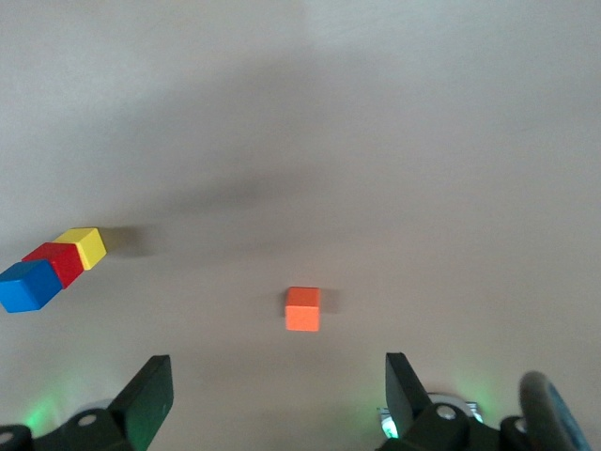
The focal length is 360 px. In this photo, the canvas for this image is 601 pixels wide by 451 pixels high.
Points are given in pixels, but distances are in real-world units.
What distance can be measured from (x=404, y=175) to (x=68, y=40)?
1.525 ft

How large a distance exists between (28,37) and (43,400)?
0.76 meters

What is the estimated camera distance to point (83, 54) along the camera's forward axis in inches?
17.97

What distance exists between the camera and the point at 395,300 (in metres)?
0.60

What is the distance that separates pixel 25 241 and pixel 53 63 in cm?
30.7

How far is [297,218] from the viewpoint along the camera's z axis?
543 millimetres

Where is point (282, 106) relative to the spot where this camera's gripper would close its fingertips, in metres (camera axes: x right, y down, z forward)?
(-0.016, -0.215, 0.305)

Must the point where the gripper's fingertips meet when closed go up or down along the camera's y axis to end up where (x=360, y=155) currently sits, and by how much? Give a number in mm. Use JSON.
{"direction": "up", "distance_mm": 156}

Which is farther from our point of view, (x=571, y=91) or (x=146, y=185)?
(x=146, y=185)

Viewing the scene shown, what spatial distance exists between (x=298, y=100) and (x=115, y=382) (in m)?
0.69

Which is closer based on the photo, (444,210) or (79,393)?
(444,210)

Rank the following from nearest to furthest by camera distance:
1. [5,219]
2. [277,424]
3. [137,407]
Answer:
[137,407] < [5,219] < [277,424]

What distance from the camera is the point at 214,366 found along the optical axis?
2.334 feet

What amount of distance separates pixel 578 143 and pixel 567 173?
0.132ft

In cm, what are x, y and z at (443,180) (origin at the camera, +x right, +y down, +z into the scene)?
(19.3, -6.3, 49.6)

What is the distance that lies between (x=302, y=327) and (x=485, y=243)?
30.4cm

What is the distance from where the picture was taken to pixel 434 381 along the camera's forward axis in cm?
68.1

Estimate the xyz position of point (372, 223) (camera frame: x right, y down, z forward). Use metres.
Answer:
(0.102, -0.006, 0.536)

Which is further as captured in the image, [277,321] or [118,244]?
[277,321]

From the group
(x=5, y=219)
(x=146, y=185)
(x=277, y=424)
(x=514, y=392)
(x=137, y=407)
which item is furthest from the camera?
(x=277, y=424)

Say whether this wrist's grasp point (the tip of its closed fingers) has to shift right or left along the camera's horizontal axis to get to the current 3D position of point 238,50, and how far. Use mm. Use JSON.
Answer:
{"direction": "left", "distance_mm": 67}

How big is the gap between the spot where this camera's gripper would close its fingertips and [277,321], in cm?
49.1

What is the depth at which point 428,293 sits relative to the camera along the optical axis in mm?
587

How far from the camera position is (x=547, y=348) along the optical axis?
0.62m

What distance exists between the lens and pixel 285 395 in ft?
2.41

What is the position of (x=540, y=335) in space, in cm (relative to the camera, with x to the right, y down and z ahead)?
(40.2, 18.4, 60.8)

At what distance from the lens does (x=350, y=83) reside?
17.66 inches
